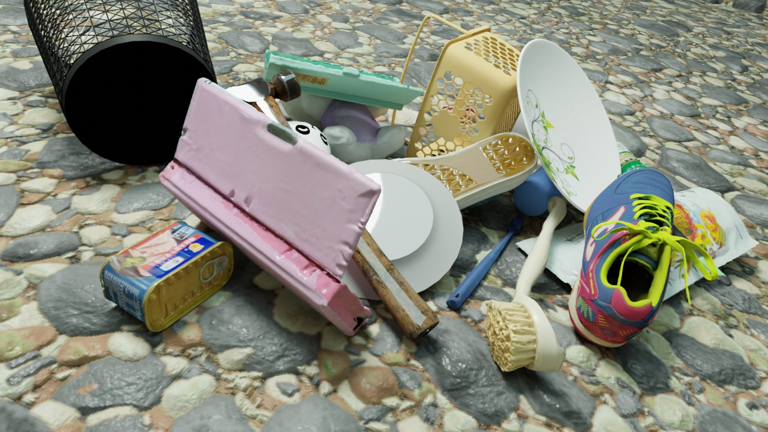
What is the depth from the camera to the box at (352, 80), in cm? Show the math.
Opposite edges: (264, 66), (415, 98)
True size across the view: about 19.4 cm
Apparent size = sqrt((415 - 264)^2 + (98 - 66)^2) = 154 px
Focal length: about 550 px
Depth = focal length * true size / apparent size = 550 * 19.4 / 154 = 69.3 cm
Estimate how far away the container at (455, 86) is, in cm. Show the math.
Opposite edges: (432, 13), (432, 156)
True size across the view: about 19.0 cm
Apparent size = 156 - 13 = 143 px
Depth = focal length * true size / apparent size = 550 * 19.0 / 143 = 73.1 cm
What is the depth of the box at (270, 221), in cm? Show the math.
Opposite edges: (174, 156), (370, 312)
True size across the view: about 22.3 cm
Apparent size = sqrt((370 - 174)^2 + (312 - 156)^2) = 251 px
Depth = focal length * true size / apparent size = 550 * 22.3 / 251 = 48.9 cm
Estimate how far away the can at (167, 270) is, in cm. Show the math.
Opposite edges: (127, 312), (226, 242)
True size across the view: about 10.8 cm
Apparent size = sqrt((226 - 127)^2 + (312 - 242)^2) = 121 px
Depth = focal length * true size / apparent size = 550 * 10.8 / 121 = 49.1 cm
